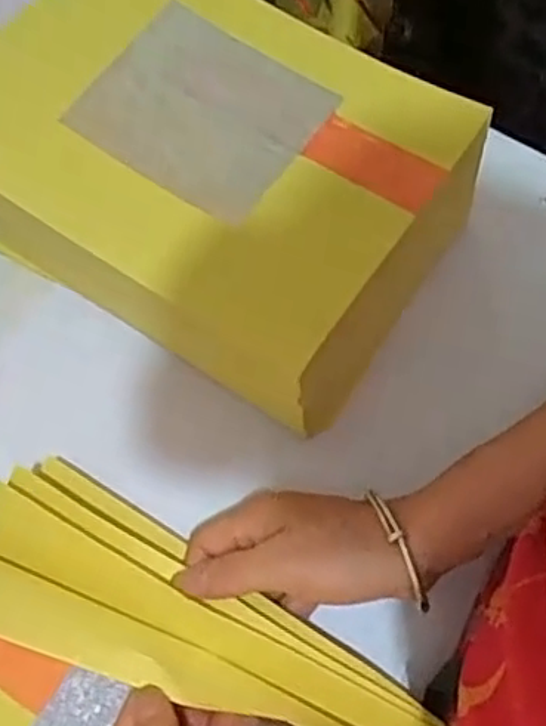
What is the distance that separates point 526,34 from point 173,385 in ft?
1.327

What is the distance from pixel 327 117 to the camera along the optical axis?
418 mm

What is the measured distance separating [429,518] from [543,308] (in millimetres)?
171

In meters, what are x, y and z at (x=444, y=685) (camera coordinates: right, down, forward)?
(0.080, 0.150, 0.392)

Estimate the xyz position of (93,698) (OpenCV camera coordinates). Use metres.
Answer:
(-0.085, 0.161, 0.418)

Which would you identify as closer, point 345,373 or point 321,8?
point 345,373

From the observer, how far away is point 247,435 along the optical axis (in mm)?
445

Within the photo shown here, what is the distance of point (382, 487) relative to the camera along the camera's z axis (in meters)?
0.454

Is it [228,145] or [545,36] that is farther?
[545,36]

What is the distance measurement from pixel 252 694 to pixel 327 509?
0.282ft

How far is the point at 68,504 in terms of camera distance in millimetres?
405

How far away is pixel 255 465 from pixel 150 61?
21.1 cm

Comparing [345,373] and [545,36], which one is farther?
[545,36]

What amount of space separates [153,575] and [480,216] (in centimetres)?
27.1

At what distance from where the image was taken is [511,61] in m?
0.653

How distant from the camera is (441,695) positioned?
389 millimetres

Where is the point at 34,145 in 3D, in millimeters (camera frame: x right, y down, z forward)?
(-111, -102, 412)

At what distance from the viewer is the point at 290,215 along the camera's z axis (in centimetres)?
39.1

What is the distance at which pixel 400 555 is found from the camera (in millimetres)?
361

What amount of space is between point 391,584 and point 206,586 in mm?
84

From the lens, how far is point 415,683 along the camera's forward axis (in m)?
0.403

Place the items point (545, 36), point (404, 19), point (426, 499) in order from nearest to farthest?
1. point (426, 499)
2. point (545, 36)
3. point (404, 19)

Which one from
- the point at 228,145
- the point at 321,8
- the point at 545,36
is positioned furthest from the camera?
the point at 321,8
